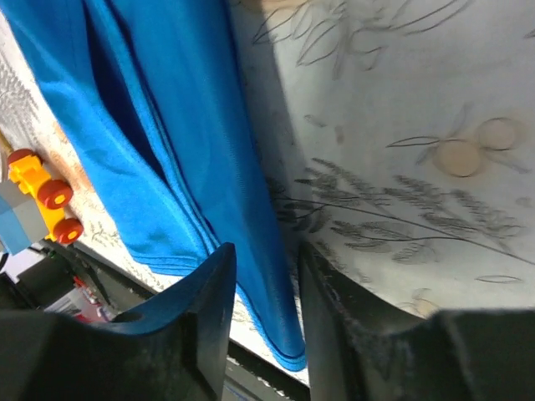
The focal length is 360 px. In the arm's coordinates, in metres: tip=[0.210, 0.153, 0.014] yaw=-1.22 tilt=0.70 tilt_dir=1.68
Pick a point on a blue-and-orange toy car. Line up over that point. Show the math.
Blue-and-orange toy car: at (15, 216)
Where the gripper would land: (266, 249)
Error right in the image ≈ -0.254 m
Error up in the image ≈ -0.102 m (measured in the arm's xy plane; from this camera angle, the point appears above the landing spot)
Image right, in the arm's axes = (cos(yaw), sin(yaw)) = (cos(-1.22), sin(-1.22)) = (0.344, -0.939)
Image up, in the arm's axes = (-sin(yaw), cos(yaw)) = (0.939, 0.344)
Move = error right × image right + error up × image up = -0.254 × (0.344, -0.939) + (-0.102) × (0.939, 0.344) = (-0.183, 0.203) m
Target = tip + move = (0.210, 0.153) + (-0.183, 0.203) = (0.027, 0.356) m
Distance to move = √((-0.183)² + 0.203²) = 0.273 m
Lined up before the move (within 0.02 m)? 0.273 ≥ 0.02, so no
